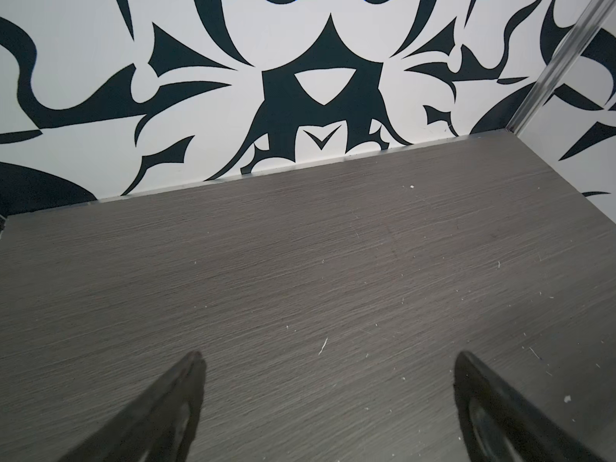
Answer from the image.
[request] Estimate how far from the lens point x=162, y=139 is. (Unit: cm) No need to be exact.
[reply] ~47 cm
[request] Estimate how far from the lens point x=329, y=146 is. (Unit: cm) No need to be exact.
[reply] ~58 cm
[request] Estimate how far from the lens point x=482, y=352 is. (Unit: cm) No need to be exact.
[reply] ~36 cm
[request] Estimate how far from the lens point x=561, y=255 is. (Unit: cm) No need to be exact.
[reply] ~46 cm
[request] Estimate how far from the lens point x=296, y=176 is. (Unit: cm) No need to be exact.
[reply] ~54 cm
